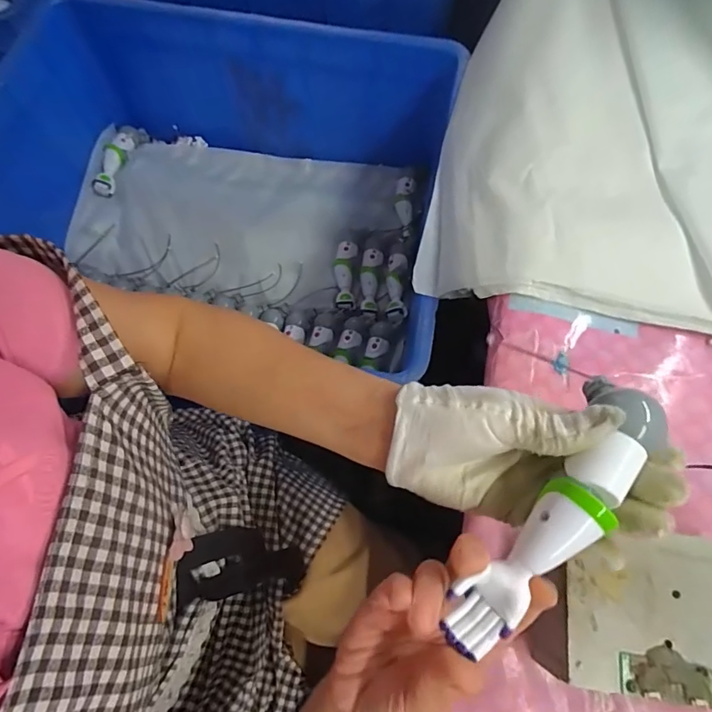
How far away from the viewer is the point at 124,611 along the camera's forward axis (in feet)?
0.767

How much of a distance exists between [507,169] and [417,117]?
0.282 meters

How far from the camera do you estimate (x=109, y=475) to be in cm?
24.0

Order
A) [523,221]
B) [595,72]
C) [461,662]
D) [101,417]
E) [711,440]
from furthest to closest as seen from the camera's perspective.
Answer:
[595,72] → [523,221] → [711,440] → [101,417] → [461,662]

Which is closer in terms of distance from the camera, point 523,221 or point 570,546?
point 570,546

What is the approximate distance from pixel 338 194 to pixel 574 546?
694mm

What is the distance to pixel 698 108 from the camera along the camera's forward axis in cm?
48.2

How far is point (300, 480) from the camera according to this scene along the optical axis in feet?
1.682

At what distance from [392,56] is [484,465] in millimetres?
580

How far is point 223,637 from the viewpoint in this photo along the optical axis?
407mm

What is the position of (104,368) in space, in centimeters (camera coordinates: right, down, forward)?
(-13.0, 0.6, 24.2)

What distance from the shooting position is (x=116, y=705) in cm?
22.6

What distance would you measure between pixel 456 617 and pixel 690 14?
0.666 meters

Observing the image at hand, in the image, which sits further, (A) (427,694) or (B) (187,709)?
(B) (187,709)

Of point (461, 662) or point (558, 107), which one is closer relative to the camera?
point (461, 662)

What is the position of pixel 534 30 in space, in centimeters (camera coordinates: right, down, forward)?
(20.6, -37.6, 54.1)

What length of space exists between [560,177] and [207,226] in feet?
1.744

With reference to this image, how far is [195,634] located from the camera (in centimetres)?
38.3

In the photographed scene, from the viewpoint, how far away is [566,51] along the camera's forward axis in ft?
1.706

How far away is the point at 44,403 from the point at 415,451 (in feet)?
0.621

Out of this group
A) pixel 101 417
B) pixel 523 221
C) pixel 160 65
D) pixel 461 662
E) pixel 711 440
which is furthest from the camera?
pixel 160 65

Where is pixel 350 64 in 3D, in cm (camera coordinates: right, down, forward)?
(-0.8, -39.6, 63.7)

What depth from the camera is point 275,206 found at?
0.785 metres
